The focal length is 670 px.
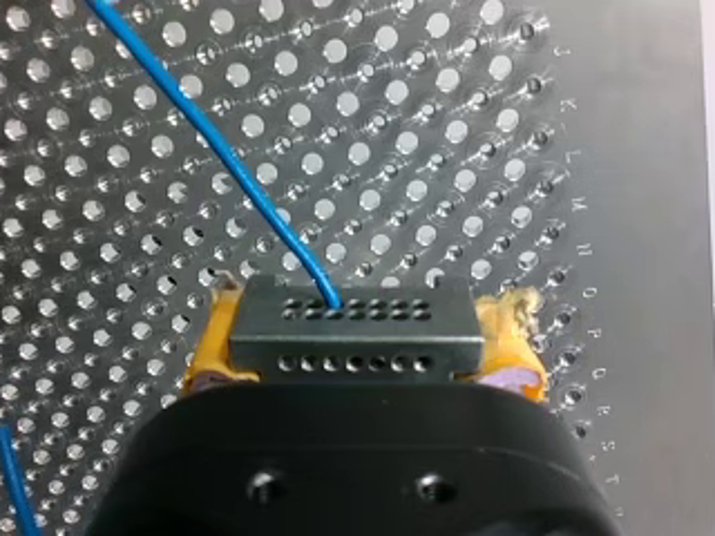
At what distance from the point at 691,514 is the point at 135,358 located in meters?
0.30

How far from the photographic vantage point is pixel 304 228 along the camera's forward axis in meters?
0.30

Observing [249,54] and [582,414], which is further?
[582,414]

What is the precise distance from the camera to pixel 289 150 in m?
0.29

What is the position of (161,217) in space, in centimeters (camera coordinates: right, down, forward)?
(-8.6, -2.2, 29.8)

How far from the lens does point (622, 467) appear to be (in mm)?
350

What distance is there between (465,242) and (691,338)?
118 mm

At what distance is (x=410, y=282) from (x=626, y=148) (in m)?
0.11

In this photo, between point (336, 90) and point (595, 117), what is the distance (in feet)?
0.36

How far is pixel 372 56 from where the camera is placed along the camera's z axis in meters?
0.28

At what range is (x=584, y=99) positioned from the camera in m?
0.29

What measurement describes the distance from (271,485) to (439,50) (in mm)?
244

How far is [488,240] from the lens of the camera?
312 mm

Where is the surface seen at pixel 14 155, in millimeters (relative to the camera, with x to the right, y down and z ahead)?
(-148, -49, 293)

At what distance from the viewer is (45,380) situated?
335 millimetres

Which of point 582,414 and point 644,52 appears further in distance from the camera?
point 582,414

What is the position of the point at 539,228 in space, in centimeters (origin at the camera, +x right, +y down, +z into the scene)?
(8.3, -1.8, 30.8)

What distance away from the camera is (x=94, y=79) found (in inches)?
10.95

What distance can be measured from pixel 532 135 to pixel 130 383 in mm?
223

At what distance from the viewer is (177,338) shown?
31.9cm
